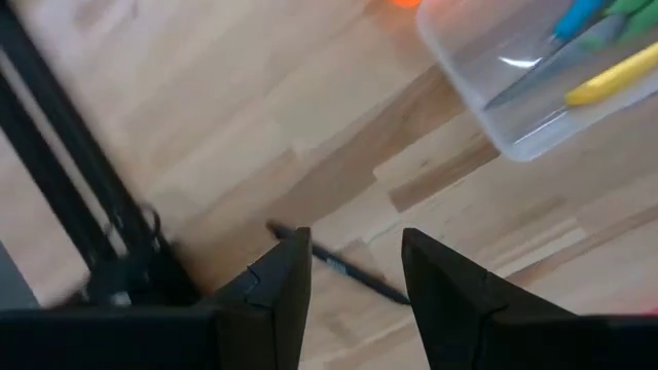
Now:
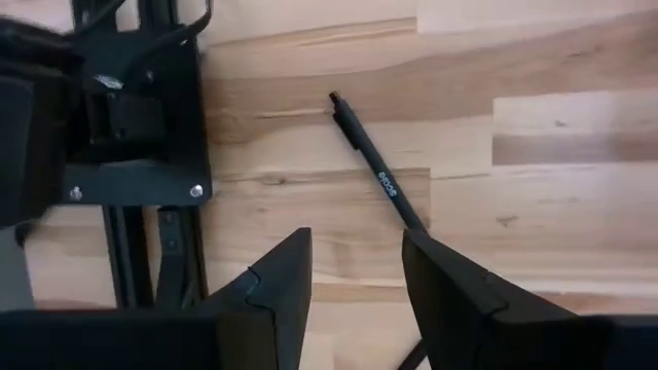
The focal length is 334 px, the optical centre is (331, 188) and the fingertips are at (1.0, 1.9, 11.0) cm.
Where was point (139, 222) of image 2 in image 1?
out of view
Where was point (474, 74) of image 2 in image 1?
[350, 161]
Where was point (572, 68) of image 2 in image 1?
[412, 121]
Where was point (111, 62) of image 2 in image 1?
[118, 279]
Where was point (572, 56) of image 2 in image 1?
[403, 116]
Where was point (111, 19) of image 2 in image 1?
[110, 249]
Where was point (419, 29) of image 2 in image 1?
[298, 154]
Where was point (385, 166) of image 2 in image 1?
[329, 253]
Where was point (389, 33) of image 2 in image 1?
[280, 167]
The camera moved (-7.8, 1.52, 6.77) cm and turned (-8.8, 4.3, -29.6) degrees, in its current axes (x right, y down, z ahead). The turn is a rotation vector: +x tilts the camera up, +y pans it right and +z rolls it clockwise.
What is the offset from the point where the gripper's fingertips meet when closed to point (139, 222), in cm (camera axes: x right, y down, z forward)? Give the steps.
Match in image 1: out of view, so can't triangulate
Depth by eye ≈ 27.3 cm
Right of the camera = (x - centre x) * depth / focal length = (139 - 331) * 27.3 / 334 = -15.7 cm
Down from the camera = (y - centre y) * depth / focal length = (222 - 188) * 27.3 / 334 = 2.8 cm
Offset = (right, down, depth) - fingertips = (-15.7, 2.8, 27.3) - (1.0, 1.9, 11.0) = (-16.7, 0.9, 16.3) cm
Is that point where the fingertips would close? no
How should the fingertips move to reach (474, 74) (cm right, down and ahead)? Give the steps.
Match in image 1: (350, 161)
Lens distortion: small
Without the rotation = (350, 161) rotated by (8.8, -4.3, 29.6) degrees = (350, 118)
Disparity in x = 350 - 474 = -124 px
Pixels from centre = 350 - 331 = 19 px
Depth = (focal length * move right - pixels from centre * move ahead) / disparity = (334 * (-7.8) - 19 * 6.77) / (-124) = (-2605.2 - 128.63) / (-124) = -2733.83 / (-124) = 22.0 cm
Right of the camera = (x - centre x) * depth / focal length = (474 - 331) * 22.0 / 334 = 9.4 cm
Down from the camera = (y - centre y) * depth / focal length = (74 - 188) * 22.0 / 334 = -7.5 cm
Offset = (right, down, depth) - fingertips = (9.4, -7.5, 22.0) - (1.0, 1.9, 11.0) = (8.4, -9.4, 11.0) cm
Is that point where the fingertips would close? no
